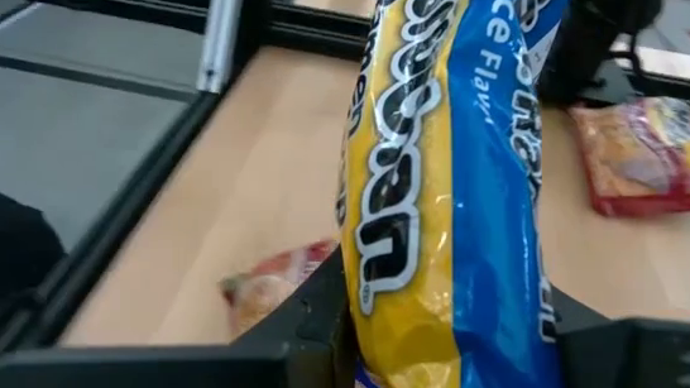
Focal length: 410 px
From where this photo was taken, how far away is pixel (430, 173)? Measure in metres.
0.067
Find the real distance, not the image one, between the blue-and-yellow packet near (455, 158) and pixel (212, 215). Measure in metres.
0.257
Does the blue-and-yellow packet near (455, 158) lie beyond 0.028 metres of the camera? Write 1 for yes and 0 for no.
1
